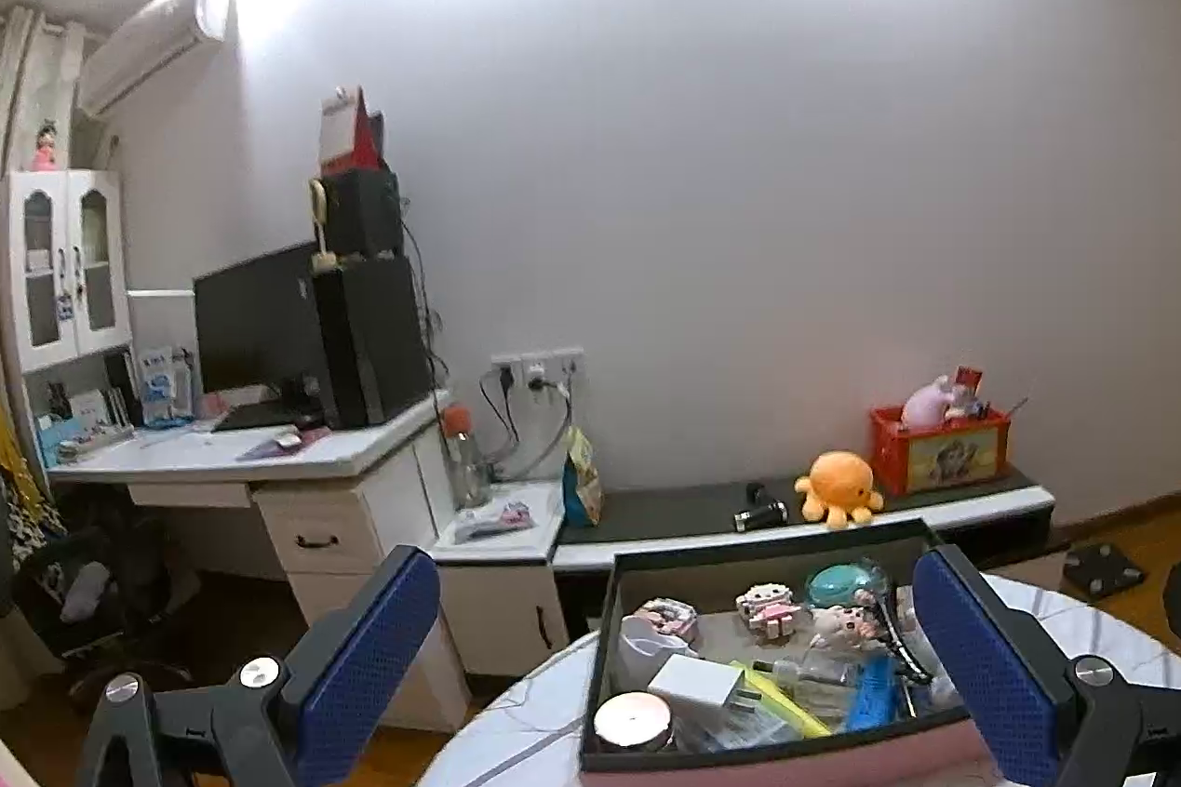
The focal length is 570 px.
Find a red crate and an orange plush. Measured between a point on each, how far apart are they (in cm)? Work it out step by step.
Red crate: at (966, 448), depth ≈ 125.6 cm
Orange plush: at (837, 483), depth ≈ 119.6 cm
Difference in the image plane ≈ 36.2 cm
Depth difference = 125.6 - 119.6 = 6.0 cm
Straight-line distance = √(difference in the image plane² + depth difference²) = √(36.2² + 6.0²) = 36.7 cm
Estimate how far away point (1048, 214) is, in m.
1.332
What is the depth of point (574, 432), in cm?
138.6
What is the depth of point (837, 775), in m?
0.259
